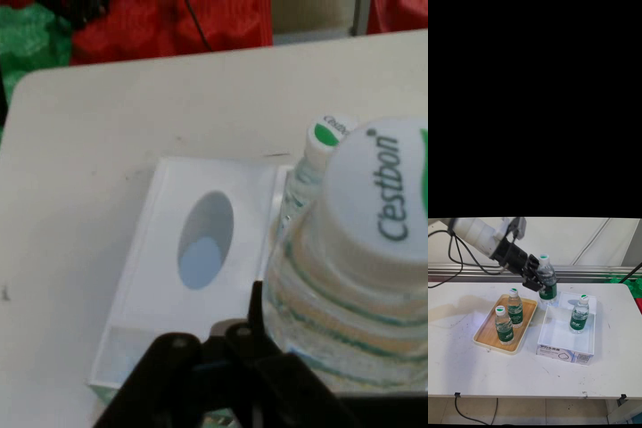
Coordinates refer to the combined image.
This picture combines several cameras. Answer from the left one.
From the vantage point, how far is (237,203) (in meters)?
0.42

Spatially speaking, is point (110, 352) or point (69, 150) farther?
point (69, 150)

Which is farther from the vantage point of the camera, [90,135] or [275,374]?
[90,135]

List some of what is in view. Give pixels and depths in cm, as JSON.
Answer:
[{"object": "oval cut-out", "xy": [204, 239], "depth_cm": 49.4}]

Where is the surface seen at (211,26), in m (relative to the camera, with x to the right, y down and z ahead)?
(-0.003, -0.300, 0.866)

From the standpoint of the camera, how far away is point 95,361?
1.194 ft

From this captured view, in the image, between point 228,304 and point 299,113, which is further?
point 299,113

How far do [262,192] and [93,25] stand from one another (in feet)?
1.81

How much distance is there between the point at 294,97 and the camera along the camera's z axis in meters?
0.59

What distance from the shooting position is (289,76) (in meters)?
0.61

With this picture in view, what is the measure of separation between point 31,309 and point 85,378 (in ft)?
0.28

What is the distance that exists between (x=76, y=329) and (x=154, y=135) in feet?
0.73

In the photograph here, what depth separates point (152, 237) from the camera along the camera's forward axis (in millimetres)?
413

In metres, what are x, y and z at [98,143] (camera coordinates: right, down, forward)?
(-0.124, -0.076, 0.587)

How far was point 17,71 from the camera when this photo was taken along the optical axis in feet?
2.50

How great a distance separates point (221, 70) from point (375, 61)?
0.17m

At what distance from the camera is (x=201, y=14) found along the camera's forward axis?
88.6 centimetres

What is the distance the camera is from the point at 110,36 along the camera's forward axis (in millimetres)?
827
